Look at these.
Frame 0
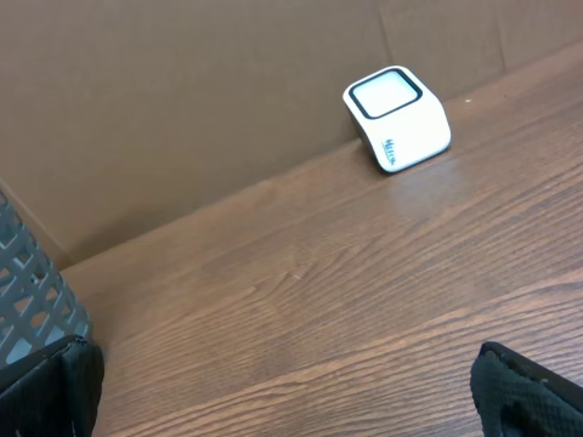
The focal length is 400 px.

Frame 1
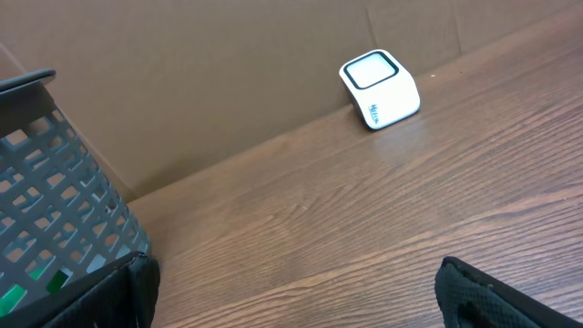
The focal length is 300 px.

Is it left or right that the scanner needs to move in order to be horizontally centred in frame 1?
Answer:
left
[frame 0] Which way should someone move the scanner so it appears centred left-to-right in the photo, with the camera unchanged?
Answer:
left
